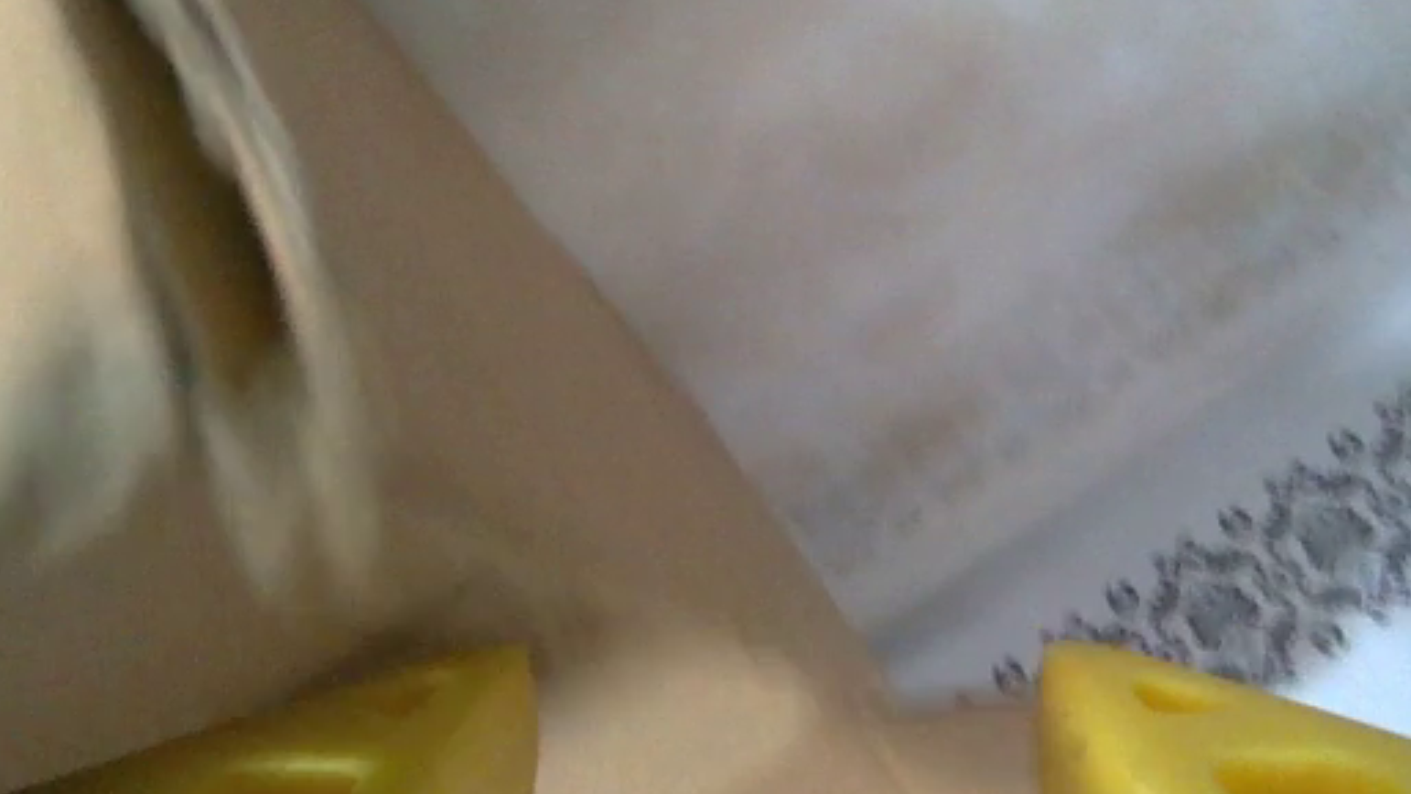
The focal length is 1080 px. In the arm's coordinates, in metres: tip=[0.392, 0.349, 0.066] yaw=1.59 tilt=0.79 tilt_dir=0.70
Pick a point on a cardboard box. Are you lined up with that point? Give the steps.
Cardboard box: pixel (728, 787)
Going straight down, the gripper lands at: (523, 266)
Gap right in the image ~ -0.007 m (as if seen from straight overhead; perspective puts the point's pixel right of the landing spot)
Gap up in the image ~ -0.084 m
Image right, in the arm's axes = (cos(yaw), sin(yaw)) = (cos(1.59), sin(1.59)) = (-0.019, 1.000)
Image up, in the arm's axes = (-sin(yaw), cos(yaw)) = (-1.000, -0.019)
Move = gap right * image right + gap up * image up = -0.007 * (-0.019, 1.000) + (-0.084) * (-1.000, -0.019) = (0.084, -0.005) m
Goal = tip + move = (0.392, 0.349) + (0.084, -0.005) = (0.476, 0.344) m
Distance to move = sqrt(0.084**2 + (-0.005)**2) = 0.084 m
Lined up (within 0.02 m)? 0.084 >= 0.02, so no
